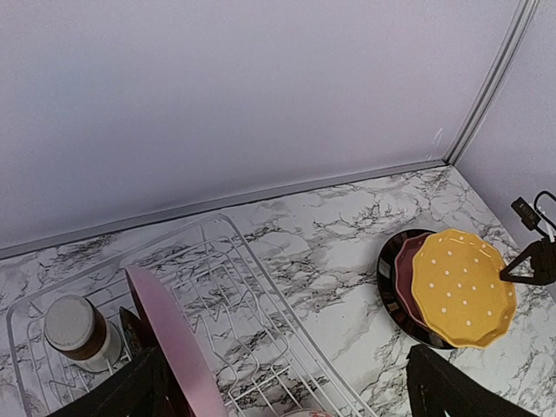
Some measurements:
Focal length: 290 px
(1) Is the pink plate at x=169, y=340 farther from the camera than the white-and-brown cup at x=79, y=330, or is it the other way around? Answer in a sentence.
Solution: Of the pair the pink plate at x=169, y=340 and the white-and-brown cup at x=79, y=330, the one farther out is the white-and-brown cup.
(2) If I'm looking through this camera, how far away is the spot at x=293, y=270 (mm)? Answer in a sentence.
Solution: The spot at x=293, y=270 appears at a camera distance of 441 mm.
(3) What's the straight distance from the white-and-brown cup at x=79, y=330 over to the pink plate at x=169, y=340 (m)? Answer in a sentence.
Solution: The segment joining the white-and-brown cup at x=79, y=330 and the pink plate at x=169, y=340 has a length of 0.154 m.
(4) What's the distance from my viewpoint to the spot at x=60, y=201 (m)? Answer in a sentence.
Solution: The spot at x=60, y=201 appears at a camera distance of 0.386 m.
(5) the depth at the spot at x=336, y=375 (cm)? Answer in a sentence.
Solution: The spot at x=336, y=375 appears at a camera distance of 34.4 cm.
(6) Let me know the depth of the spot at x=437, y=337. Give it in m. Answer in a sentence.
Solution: The camera is separated from the spot at x=437, y=337 by 0.368 m.
